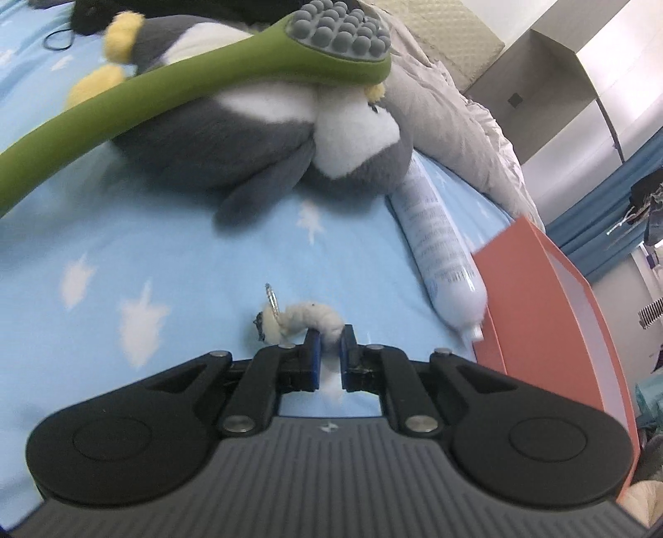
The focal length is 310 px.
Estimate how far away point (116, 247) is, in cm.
15.8
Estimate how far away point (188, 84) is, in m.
0.14
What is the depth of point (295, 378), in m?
0.10
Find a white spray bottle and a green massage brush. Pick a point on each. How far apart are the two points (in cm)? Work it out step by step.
White spray bottle: pixel (447, 267), depth ≈ 29.1 cm
Green massage brush: pixel (321, 44), depth ≈ 18.0 cm
Difference across the image ≈ 20.1 cm
Depth difference = 29.1 - 18.0 = 11.1 cm
Total distance = √(difference across the image² + depth difference²) = √(20.1² + 11.1²) = 23.0 cm
